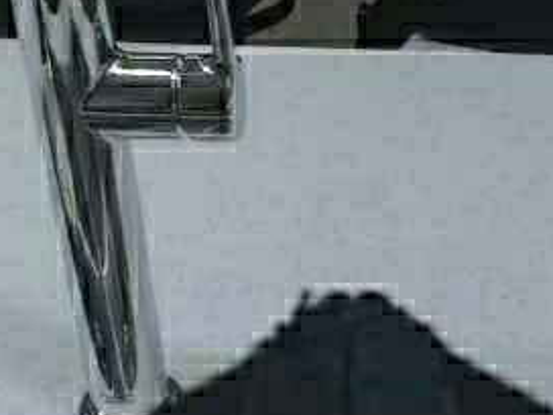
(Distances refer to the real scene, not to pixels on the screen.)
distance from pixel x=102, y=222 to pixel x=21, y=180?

Approximately 0.279 m

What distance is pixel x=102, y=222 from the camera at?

Approximately 0.584 m

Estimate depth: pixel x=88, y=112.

Approximately 0.554 m

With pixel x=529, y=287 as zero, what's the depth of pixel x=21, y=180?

Approximately 0.132 m

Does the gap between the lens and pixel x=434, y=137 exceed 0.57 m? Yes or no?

Yes

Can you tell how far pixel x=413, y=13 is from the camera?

Approximately 1.693 m

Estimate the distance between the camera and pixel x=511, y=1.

Approximately 1.701 m

